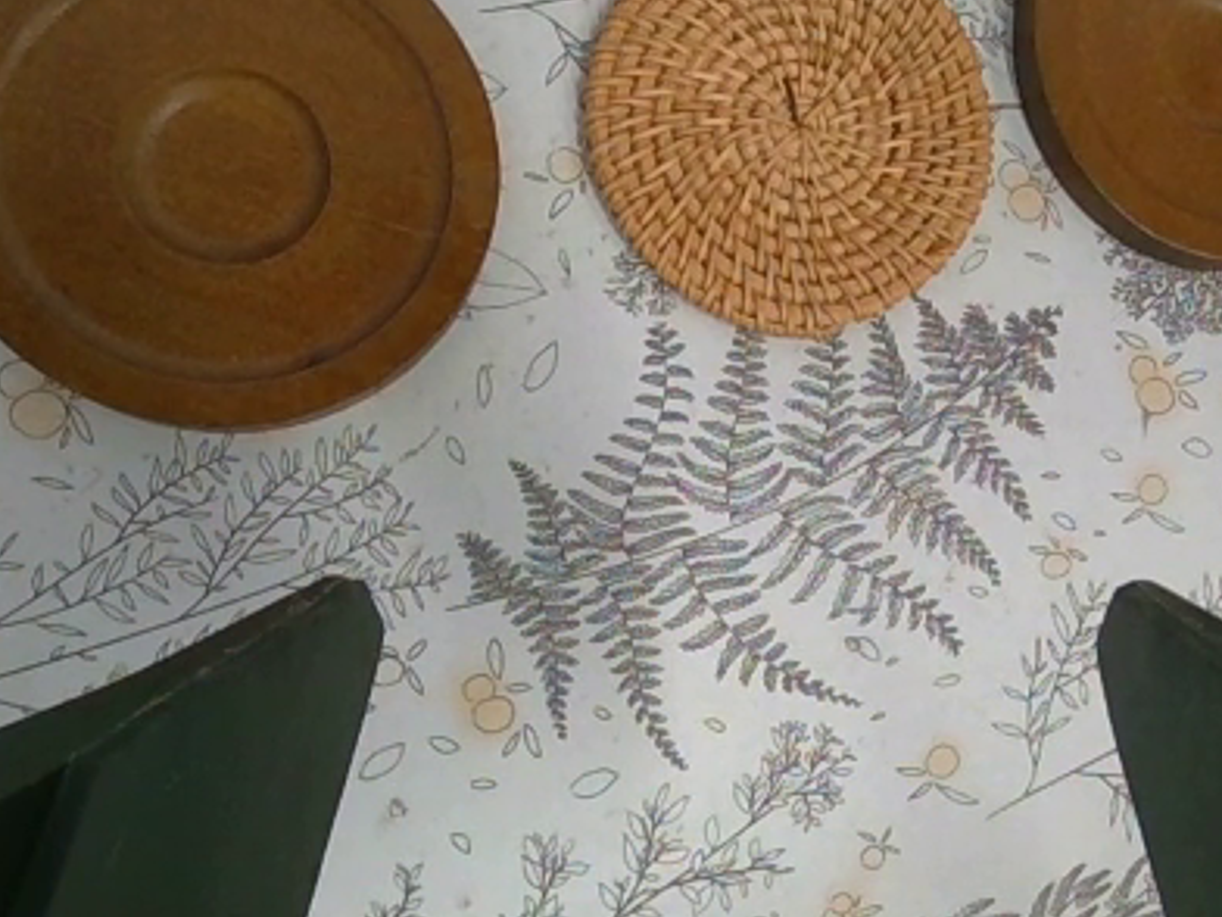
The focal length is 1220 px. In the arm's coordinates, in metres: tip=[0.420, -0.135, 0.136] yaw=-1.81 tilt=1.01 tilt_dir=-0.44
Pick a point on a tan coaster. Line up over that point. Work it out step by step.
Tan coaster: pixel (790, 126)
Going straight down, the gripper lands at: (574, 592)
Offset right in the picture ~ 0.046 m
Offset up in the picture ~ 0.108 m
Picture right, in the arm's axes = (cos(yaw), sin(yaw)) = (cos(-1.81), sin(-1.81)) = (-0.237, -0.972)
Picture up, in the arm's axes = (-sin(yaw), cos(yaw)) = (0.972, -0.237)
Move = offset right * picture right + offset up * picture up = 0.046 * (-0.237, -0.972) + 0.108 * (0.972, -0.237) = (0.094, -0.070) m
Target = tip + move = (0.420, -0.135) + (0.094, -0.070) = (0.514, -0.205) m
Length of the move = sqrt(0.094**2 + (-0.070)**2) = 0.117 m
Already lined up (within 0.02 m)? 0.117 >= 0.02, so no
